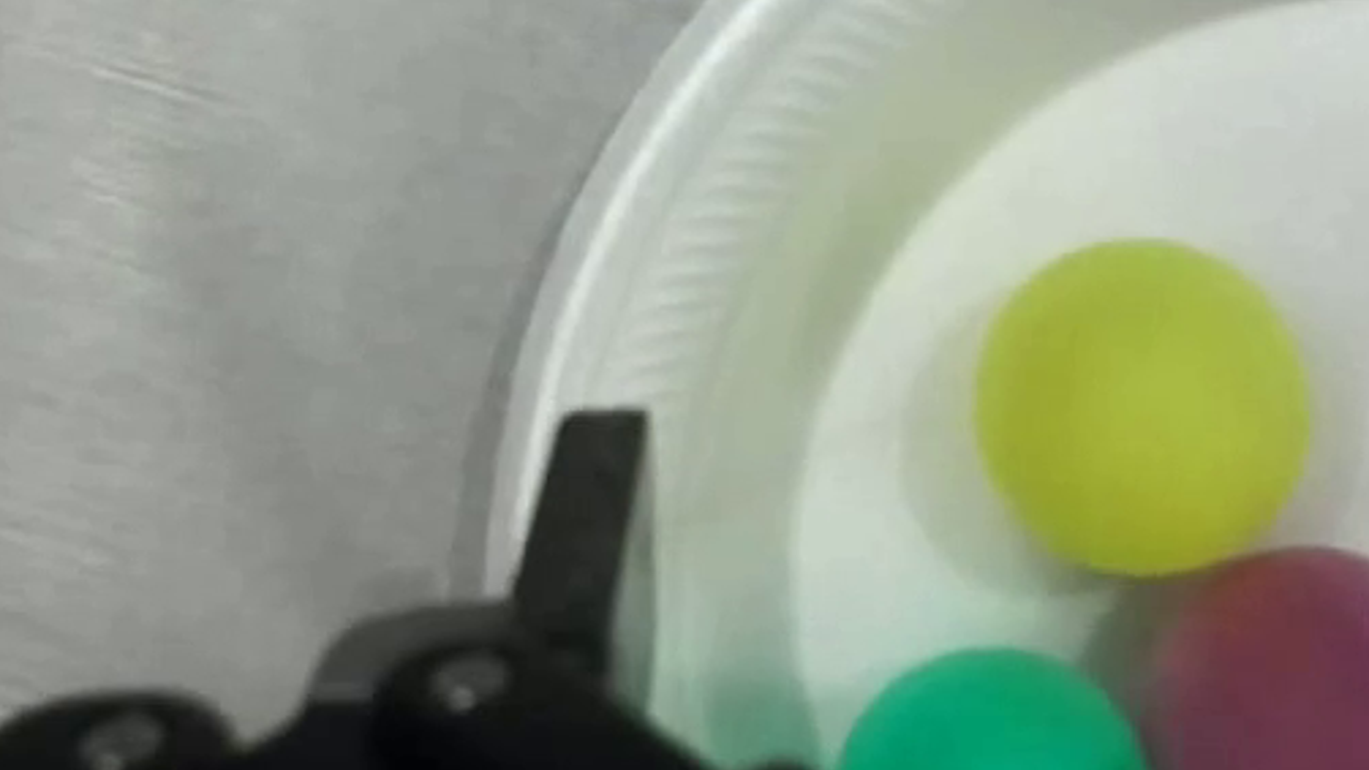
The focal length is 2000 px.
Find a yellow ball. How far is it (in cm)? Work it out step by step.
Position in the image: (1144, 374)
Endpoints: (1144, 240), (1144, 575)
Apparent span = 575 − 240 = 335 px
Actual span ≈ 3.9 cm
Distance = focal length × actual span ÷ apparent span = 2000 × 3.9 ÷ 335 = 23.3 cm
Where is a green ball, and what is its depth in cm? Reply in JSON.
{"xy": [986, 763], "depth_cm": 22.5}
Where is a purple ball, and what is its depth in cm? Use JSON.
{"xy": [1313, 722], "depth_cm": 22.3}
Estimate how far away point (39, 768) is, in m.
0.106
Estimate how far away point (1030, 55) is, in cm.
24.8
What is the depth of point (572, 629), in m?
0.125
